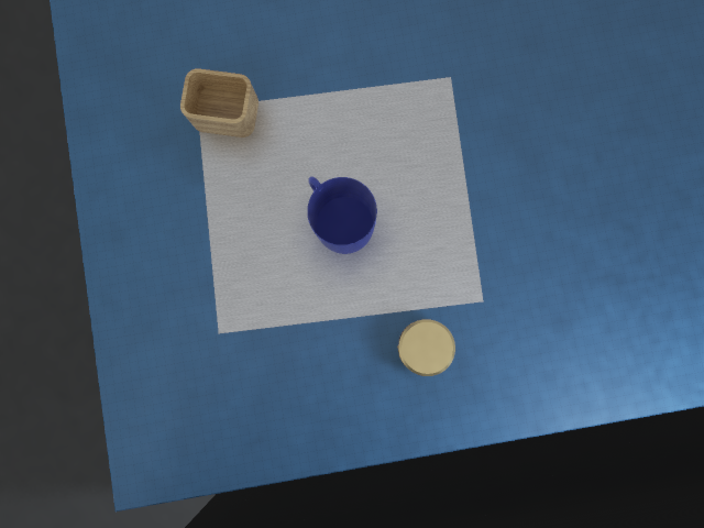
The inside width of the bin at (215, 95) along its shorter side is 2.6 inches.
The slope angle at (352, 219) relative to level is 0°.
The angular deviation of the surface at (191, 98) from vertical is 0°.
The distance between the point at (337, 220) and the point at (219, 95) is 11.2 inches.
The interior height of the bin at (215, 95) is 2.4 inches.
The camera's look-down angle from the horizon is 83°.
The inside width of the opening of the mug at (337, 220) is 3.8 inches.
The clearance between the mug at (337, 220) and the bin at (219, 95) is 5.4 inches.
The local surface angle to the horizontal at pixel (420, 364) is 0°.
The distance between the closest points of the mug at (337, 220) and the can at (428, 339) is 5.5 inches.
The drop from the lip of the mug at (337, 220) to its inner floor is 4.3 inches.
